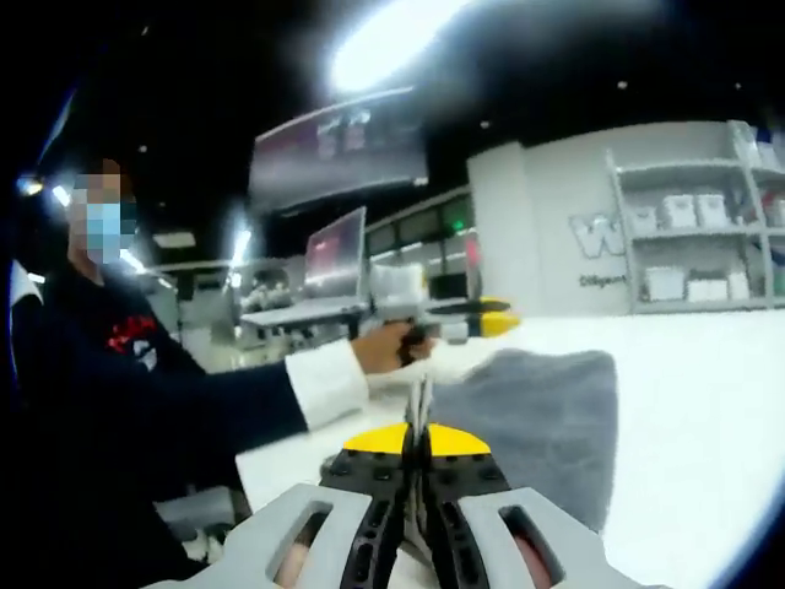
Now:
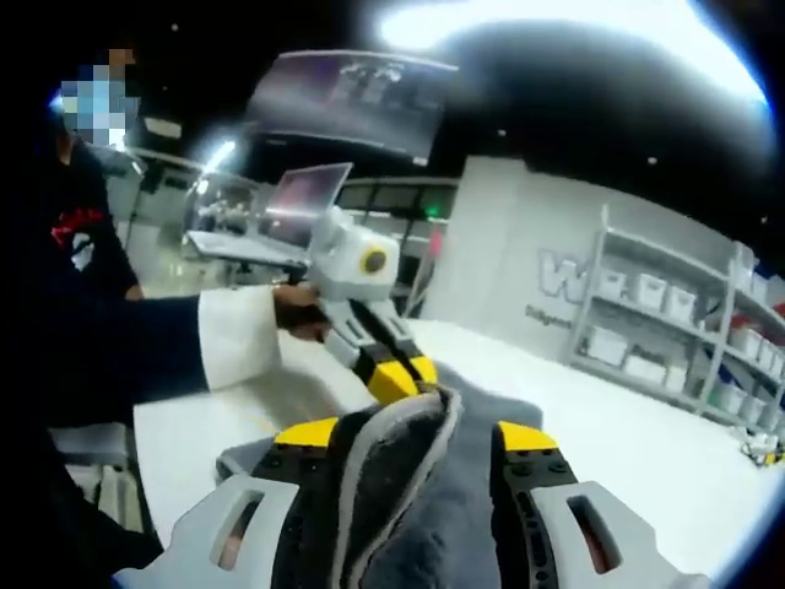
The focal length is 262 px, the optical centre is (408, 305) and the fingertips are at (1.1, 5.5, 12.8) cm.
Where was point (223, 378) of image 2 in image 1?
[321, 416]
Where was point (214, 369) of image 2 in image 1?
[310, 411]
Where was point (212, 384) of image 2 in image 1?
[311, 423]
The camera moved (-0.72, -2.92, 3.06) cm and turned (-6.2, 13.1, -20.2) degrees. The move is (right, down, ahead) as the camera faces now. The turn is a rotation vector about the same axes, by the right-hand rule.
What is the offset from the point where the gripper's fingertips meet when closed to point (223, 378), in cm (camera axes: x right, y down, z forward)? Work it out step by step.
In image 1: (321, 416)
Lens distortion: too large to triangulate
Estimated depth ≈ 20.4 cm
Right of the camera ≈ -18.2 cm
Down from the camera ≈ 7.2 cm
From the fingertips = (right, down, depth) - fingertips = (-18.2, 7.2, 20.4) - (1.1, 5.5, 12.8) = (-19.3, 1.7, 7.6) cm
Between the fingers? no
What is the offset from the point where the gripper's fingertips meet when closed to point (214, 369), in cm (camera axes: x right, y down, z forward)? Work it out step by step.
In image 1: (310, 411)
Lens distortion: too large to triangulate
Estimated depth ≈ 19.5 cm
Right of the camera ≈ -18.7 cm
Down from the camera ≈ 6.2 cm
From the fingertips = (right, down, depth) - fingertips = (-18.7, 6.2, 19.5) - (1.1, 5.5, 12.8) = (-19.8, 0.7, 6.7) cm
Between the fingers? no
